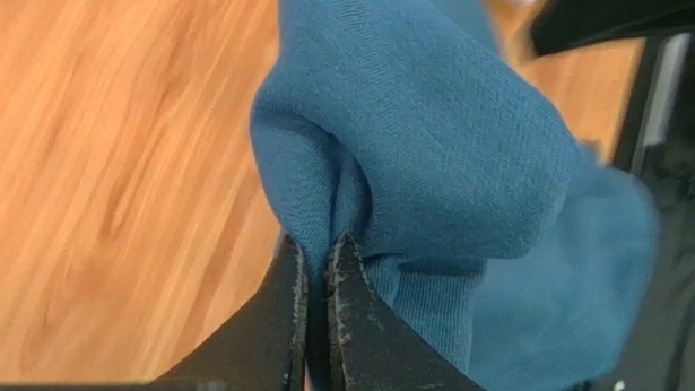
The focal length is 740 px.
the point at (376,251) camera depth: 14 cm
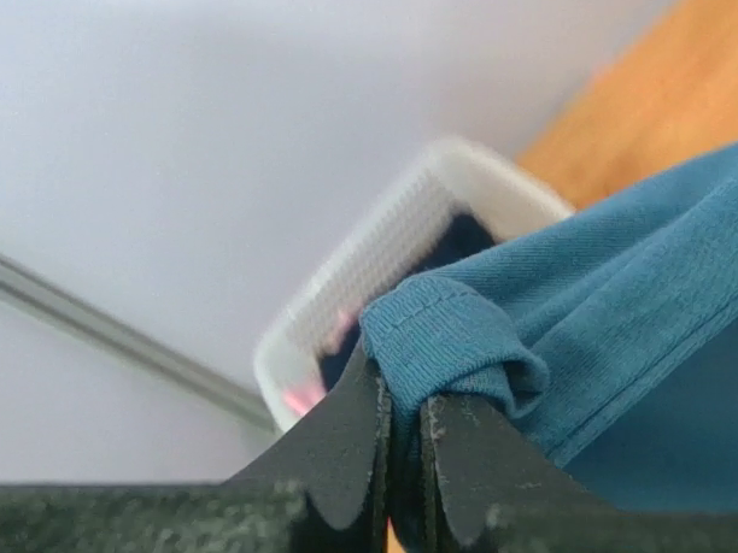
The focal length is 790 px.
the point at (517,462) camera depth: 8 cm
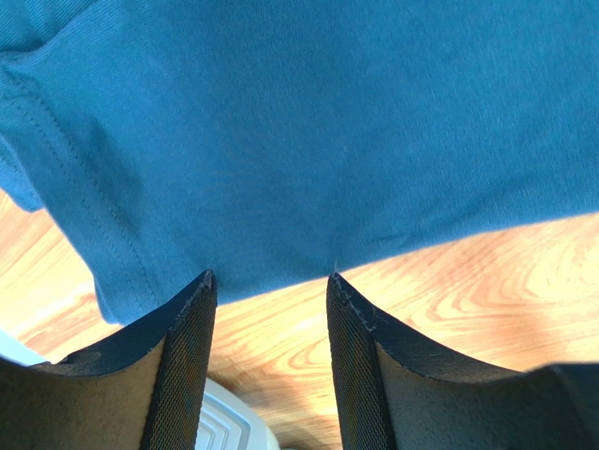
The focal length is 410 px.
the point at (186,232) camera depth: 16 cm
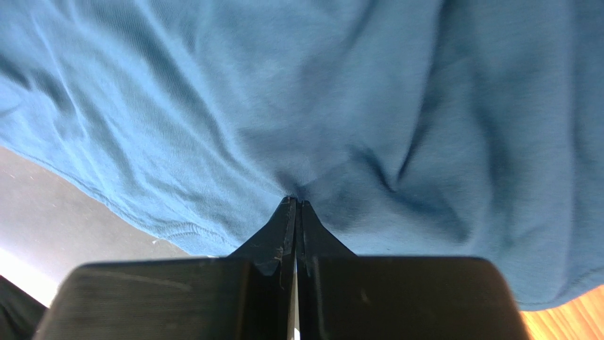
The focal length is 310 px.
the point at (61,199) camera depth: 26 cm
